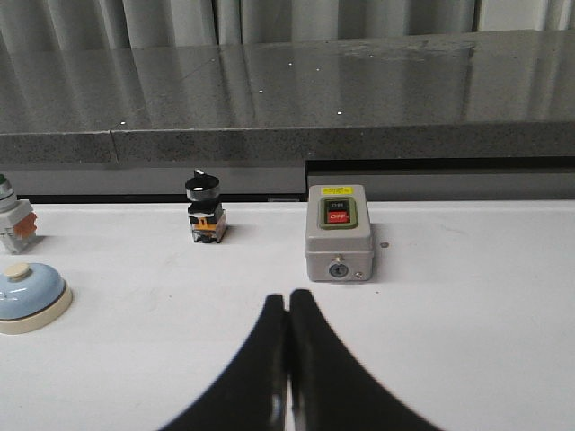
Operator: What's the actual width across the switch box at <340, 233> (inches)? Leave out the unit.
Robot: 2.2
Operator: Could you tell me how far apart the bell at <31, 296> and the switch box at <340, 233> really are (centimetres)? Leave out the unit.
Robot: 25.9
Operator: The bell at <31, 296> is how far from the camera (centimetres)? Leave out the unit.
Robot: 36.5
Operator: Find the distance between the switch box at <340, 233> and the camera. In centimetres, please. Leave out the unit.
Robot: 37.4
